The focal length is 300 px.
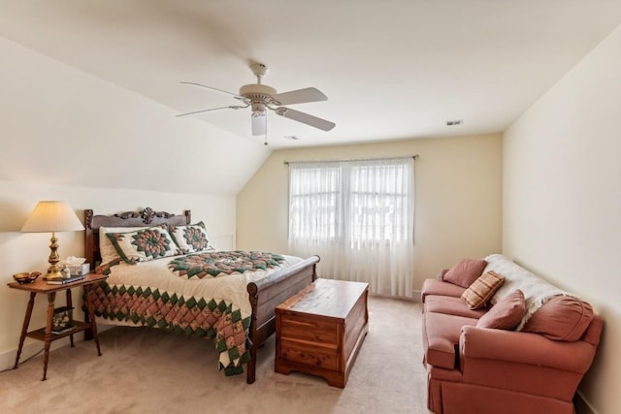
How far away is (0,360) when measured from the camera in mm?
2654

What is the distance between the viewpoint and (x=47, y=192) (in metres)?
3.06

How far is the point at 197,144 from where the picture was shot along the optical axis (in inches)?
167

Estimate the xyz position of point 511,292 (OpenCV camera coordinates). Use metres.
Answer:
(1.77, 0.75, 2.67)

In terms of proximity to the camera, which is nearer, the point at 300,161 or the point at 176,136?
the point at 176,136

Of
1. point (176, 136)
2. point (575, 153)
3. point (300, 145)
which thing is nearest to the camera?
point (575, 153)

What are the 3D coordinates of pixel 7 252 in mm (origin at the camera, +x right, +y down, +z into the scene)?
(-2749, 413, 2760)

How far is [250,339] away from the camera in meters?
2.54

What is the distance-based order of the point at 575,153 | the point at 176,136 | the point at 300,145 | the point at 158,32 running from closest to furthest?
the point at 158,32 → the point at 575,153 → the point at 176,136 → the point at 300,145

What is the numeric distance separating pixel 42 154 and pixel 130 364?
2.09 meters

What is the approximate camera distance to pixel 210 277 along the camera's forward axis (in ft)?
9.21

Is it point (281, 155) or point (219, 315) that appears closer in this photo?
point (219, 315)

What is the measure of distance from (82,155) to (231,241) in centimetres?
320

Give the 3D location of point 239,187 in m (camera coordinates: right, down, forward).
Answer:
(-1.39, -0.38, 5.92)

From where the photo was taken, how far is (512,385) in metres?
1.99

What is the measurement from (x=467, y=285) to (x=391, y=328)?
101 cm

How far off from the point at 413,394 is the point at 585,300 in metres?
1.43

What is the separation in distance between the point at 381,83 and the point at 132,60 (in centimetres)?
204

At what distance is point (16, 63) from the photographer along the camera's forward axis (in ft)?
7.09

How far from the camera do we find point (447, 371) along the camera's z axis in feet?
6.90

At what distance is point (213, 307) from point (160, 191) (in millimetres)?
2468

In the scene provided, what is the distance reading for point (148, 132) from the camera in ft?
11.4

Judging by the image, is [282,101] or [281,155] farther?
[281,155]
